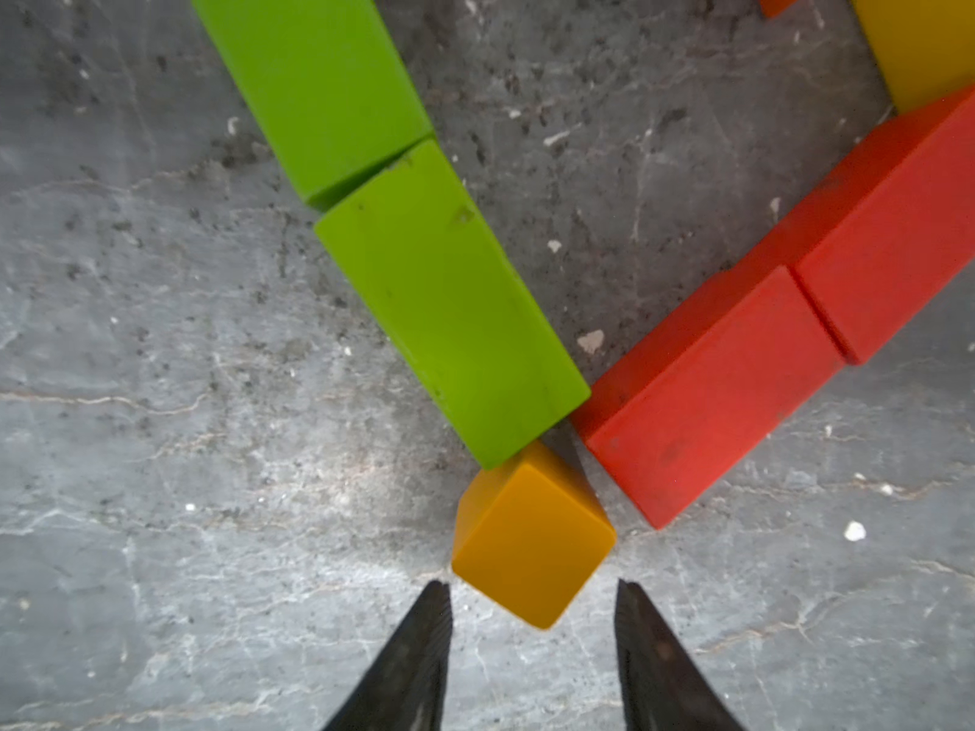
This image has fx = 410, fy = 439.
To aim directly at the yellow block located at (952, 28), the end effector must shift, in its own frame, up.
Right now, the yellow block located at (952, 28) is 15.8 centimetres from the gripper tips.
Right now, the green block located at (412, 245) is 7.9 centimetres from the gripper tips.
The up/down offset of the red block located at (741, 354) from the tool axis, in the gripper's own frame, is 4.8 centimetres up.
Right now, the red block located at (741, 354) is 7.0 centimetres from the gripper tips.
